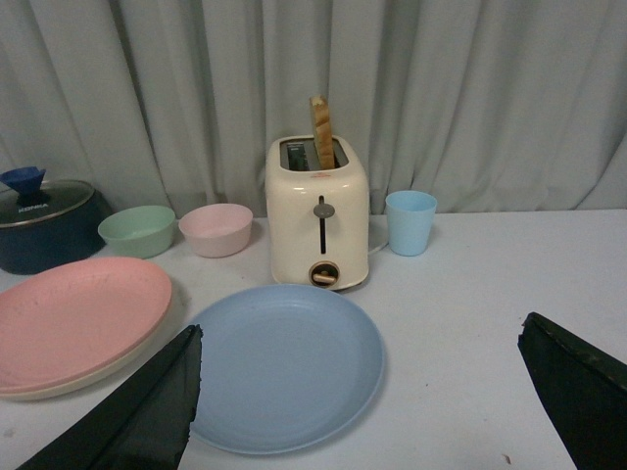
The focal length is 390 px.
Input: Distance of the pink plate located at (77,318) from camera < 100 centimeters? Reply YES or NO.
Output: YES.
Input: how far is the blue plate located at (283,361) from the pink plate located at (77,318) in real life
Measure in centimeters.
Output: 27.7
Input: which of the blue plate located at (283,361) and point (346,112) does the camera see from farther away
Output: point (346,112)
